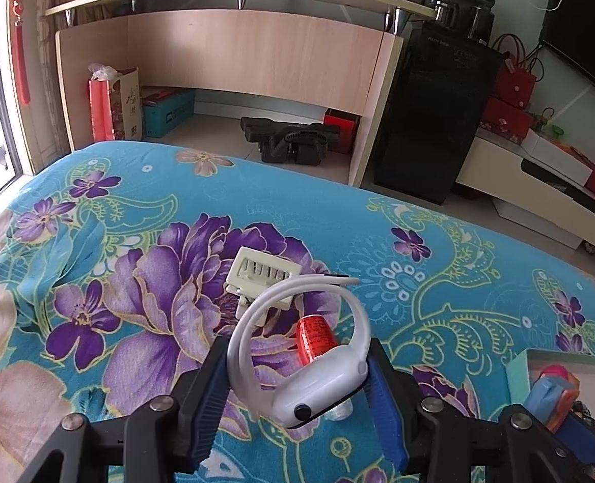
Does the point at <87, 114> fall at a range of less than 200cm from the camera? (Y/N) Y
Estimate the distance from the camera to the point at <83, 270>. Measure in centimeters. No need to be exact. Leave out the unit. 22
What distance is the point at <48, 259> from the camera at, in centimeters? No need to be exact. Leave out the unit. 22
